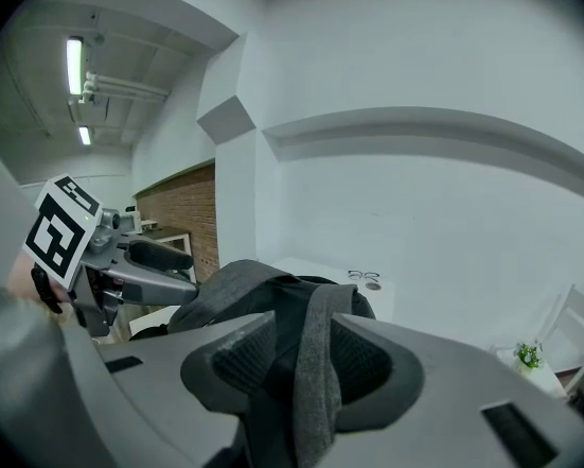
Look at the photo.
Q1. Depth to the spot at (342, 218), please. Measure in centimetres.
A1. 80.7

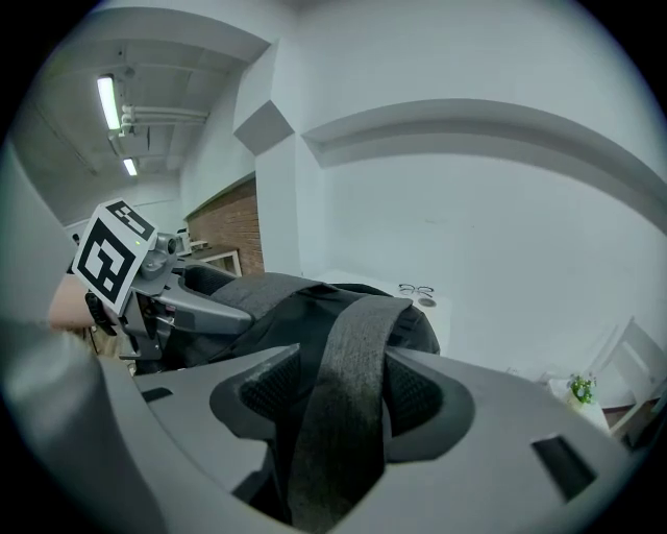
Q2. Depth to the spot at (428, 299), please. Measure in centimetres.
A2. 58.1

